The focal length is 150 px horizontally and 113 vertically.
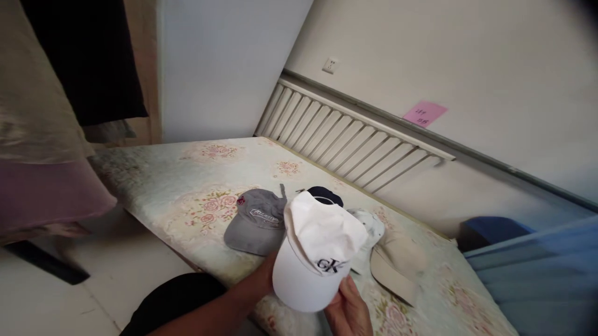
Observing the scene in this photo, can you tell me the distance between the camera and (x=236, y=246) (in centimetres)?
35.8

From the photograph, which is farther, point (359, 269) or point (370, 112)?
point (370, 112)

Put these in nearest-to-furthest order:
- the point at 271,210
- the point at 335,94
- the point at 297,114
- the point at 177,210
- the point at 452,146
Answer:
the point at 177,210
the point at 271,210
the point at 452,146
the point at 335,94
the point at 297,114

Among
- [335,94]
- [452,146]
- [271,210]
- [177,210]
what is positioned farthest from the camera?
[335,94]

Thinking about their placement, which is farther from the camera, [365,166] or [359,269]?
[365,166]

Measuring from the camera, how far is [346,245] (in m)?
0.27

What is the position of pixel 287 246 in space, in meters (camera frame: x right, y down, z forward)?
(-0.021, 0.201, 0.292)

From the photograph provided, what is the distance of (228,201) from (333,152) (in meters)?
0.82

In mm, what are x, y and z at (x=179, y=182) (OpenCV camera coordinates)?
(-377, 60, 477)

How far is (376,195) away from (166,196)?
112.0cm

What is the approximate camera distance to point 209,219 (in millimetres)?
416

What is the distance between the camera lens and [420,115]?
0.80 meters

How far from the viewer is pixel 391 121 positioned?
0.83m

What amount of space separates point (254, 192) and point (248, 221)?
15.2 cm

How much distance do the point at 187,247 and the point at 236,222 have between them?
118 mm

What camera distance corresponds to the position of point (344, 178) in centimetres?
110.1

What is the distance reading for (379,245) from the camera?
556 millimetres

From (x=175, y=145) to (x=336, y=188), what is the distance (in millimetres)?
825

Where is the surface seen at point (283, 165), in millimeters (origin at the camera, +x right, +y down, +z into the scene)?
(-86, -26, 867)

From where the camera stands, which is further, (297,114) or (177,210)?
(297,114)

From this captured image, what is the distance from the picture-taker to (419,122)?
0.81 metres

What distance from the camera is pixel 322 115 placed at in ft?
3.31

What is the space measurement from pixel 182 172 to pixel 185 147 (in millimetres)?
204
